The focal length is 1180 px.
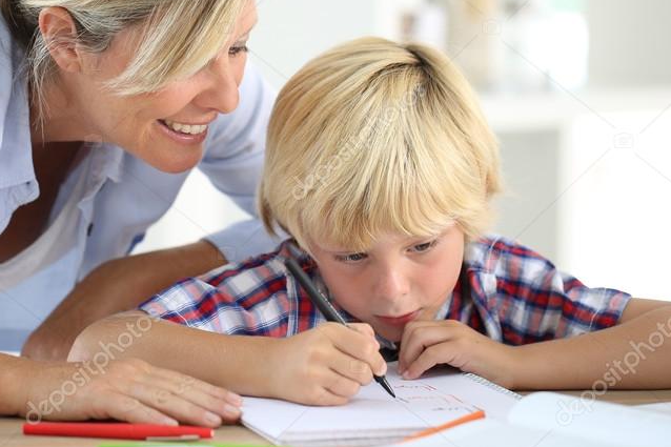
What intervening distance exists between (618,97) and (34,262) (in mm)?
1939

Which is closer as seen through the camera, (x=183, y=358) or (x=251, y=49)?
(x=183, y=358)

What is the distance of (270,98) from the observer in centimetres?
180

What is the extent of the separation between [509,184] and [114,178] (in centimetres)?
175

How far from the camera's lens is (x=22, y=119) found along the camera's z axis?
1433 millimetres

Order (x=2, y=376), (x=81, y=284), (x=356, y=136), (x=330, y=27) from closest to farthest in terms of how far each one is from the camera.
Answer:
1. (x=2, y=376)
2. (x=356, y=136)
3. (x=81, y=284)
4. (x=330, y=27)

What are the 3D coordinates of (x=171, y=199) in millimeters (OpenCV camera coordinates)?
(-243, -36, 1742)

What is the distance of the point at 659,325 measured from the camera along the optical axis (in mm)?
1255

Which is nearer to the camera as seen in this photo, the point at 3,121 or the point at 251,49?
the point at 3,121

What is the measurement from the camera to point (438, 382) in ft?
3.89

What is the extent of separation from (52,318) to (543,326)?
25.5 inches

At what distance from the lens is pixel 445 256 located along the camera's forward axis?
4.42 feet

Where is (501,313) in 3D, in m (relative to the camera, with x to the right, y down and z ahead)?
(0.20, 0.11, 1.45)

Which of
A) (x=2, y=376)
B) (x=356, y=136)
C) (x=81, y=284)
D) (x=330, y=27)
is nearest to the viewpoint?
(x=2, y=376)

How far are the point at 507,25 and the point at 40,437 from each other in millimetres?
2533

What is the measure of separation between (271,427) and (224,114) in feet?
2.08

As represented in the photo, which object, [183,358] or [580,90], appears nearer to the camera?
[183,358]

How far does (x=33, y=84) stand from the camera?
1448mm

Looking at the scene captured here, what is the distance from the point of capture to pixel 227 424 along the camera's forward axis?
103cm

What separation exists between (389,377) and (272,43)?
1.77 metres

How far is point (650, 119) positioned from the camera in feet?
10.9

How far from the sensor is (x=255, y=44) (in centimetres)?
288

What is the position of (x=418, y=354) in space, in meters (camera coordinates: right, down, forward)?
(0.09, 0.14, 1.22)
